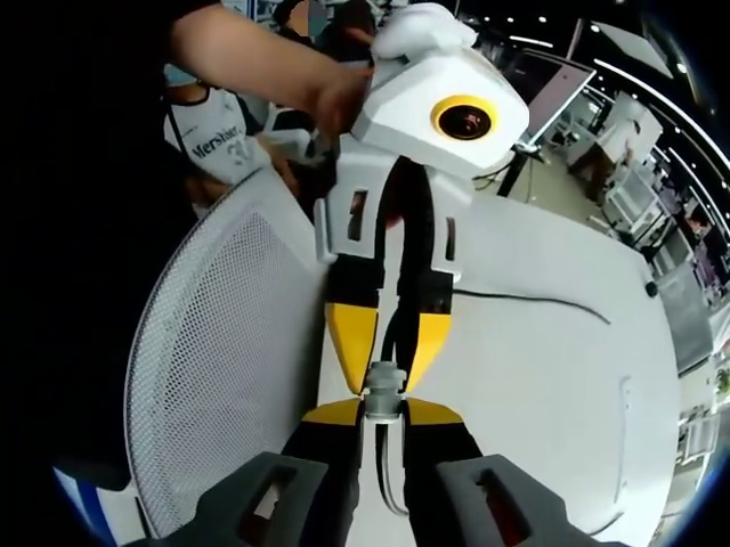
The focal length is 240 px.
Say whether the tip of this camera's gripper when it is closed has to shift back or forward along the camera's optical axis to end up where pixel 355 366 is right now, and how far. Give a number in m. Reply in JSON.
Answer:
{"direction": "back", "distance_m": 0.019}

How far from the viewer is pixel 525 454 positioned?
213 millimetres

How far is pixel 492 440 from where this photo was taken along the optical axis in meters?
0.227

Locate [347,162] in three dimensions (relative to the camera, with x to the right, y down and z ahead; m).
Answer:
(-0.013, -0.057, 0.104)

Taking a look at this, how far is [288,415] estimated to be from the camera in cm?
23.2

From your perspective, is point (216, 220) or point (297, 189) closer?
point (216, 220)

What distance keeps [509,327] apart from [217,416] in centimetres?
37.2

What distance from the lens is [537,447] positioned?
0.712 ft

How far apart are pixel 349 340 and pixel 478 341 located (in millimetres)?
248

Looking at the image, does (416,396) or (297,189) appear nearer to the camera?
(416,396)

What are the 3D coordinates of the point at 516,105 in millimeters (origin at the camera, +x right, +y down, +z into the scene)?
(57, -72, 66)

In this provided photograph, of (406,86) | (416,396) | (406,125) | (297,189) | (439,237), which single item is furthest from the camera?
(297,189)

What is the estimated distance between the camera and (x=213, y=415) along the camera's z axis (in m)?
0.150

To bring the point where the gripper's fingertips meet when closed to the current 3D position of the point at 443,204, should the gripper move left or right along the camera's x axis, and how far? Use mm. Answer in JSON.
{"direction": "right", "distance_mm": 33}

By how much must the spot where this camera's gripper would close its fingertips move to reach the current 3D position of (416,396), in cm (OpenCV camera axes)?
(4.4, 6.9, 12.9)

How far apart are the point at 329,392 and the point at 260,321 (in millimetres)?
108

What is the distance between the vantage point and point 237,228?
20.2 centimetres

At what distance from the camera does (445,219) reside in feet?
0.409

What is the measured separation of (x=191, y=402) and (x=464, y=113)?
25.3cm

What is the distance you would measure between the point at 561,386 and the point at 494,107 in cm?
38.6

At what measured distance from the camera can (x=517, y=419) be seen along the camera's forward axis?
24.0 centimetres

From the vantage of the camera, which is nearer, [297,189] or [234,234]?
[234,234]

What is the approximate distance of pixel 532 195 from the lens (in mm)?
1787

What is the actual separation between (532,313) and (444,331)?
0.971ft

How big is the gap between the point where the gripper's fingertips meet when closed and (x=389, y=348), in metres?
0.027

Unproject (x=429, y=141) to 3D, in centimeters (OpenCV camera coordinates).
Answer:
(2.5, -6.5, 9.6)

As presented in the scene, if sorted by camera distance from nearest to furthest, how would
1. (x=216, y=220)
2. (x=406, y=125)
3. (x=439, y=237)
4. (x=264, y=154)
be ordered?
1. (x=406, y=125)
2. (x=439, y=237)
3. (x=216, y=220)
4. (x=264, y=154)
